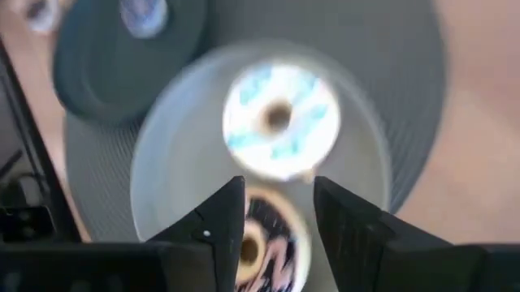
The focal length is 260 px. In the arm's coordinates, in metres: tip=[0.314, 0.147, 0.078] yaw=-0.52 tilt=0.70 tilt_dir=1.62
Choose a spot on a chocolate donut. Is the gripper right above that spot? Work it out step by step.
Chocolate donut: at (262, 247)
Going straight down, the gripper lands at: (325, 196)
Error right in the image ≈ -0.034 m
Error up in the image ≈ -0.032 m
Image right, in the arm's axes = (cos(yaw), sin(yaw)) = (cos(-0.52), sin(-0.52)) = (0.868, -0.497)
Image up, in the arm's axes = (-sin(yaw), cos(yaw)) = (0.497, 0.868)
Move = error right * image right + error up * image up = -0.034 * (0.868, -0.497) + (-0.032) * (0.497, 0.868) = (-0.045, -0.011) m
New position = tip + move = (0.314, 0.147) + (-0.045, -0.011) = (0.269, 0.136) m
Distance to move = sqrt((-0.045)^2 + (-0.011)^2) = 0.046 m
Lined up (within 0.02 m)? 0.046 >= 0.02, so no
